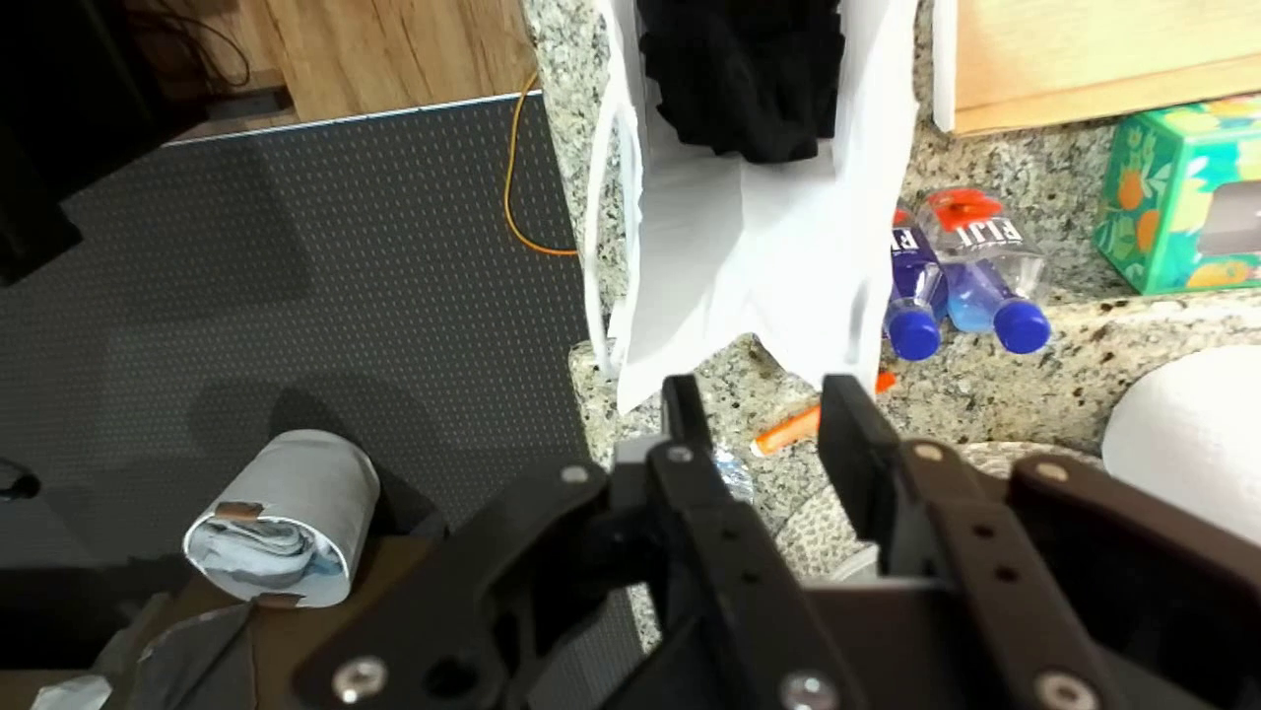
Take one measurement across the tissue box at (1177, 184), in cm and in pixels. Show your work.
True size ~ 13.0 cm
Opposite edges: (1177, 106), (1177, 291)
Size in pixels = 291 - 106 = 185 px
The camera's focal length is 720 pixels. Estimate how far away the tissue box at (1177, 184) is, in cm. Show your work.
Distance = focal length * true size / size in pixels = 720 * 13.0 / 185 = 50.6 cm
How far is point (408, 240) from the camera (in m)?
1.644
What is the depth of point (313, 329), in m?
1.814
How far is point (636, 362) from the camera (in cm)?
31.8
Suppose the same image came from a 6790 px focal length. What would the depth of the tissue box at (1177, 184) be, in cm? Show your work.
Distance = focal length * true size / size in pixels = 6790 * 13.0 / 185 = 477.1 cm
